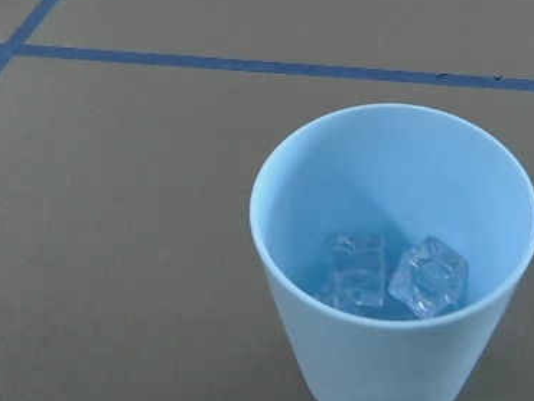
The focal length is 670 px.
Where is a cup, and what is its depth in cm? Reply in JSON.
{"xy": [406, 173], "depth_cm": 21.9}
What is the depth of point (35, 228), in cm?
27.7
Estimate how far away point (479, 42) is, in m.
0.385
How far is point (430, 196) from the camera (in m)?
0.221
